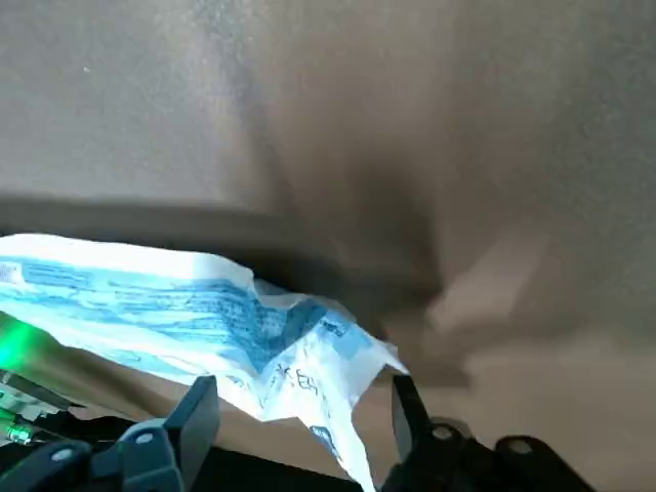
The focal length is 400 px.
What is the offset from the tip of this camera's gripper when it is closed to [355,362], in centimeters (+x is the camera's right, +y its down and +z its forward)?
(1.7, -1.9, -3.2)

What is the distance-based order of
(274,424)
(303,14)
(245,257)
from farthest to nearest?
(274,424) → (245,257) → (303,14)

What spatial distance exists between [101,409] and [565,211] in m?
0.69

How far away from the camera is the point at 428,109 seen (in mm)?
72

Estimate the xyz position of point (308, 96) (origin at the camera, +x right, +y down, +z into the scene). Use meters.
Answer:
(-0.004, -0.029, 0.076)

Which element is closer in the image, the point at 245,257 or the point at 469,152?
the point at 469,152

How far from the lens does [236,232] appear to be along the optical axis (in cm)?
12.1

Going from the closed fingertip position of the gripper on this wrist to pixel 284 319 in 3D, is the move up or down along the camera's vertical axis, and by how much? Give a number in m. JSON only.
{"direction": "up", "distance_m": 0.033}

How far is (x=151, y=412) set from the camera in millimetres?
495

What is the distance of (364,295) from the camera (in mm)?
133

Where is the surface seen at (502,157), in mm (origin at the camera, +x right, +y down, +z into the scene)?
(34, -18, 77)

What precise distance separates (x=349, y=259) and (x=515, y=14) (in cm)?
7.5

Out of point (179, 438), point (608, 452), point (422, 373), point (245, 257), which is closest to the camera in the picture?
point (179, 438)

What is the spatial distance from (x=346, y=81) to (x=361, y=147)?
0.59 inches

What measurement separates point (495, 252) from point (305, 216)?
49mm

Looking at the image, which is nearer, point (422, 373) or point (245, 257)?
point (245, 257)

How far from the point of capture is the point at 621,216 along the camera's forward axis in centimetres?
8.1

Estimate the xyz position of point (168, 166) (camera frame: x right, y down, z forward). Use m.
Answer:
(-0.042, -0.021, 0.104)

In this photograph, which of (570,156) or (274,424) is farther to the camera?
(274,424)

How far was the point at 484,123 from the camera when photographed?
2.82 inches

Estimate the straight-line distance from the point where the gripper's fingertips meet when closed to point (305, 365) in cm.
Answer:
1.7

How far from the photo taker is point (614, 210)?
80 millimetres

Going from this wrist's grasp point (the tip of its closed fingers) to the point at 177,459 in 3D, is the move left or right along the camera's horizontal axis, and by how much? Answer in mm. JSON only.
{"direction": "left", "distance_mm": 32}

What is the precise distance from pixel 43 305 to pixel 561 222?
18.0 cm

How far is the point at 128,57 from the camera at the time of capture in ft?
0.26

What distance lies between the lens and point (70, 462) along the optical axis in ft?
0.31
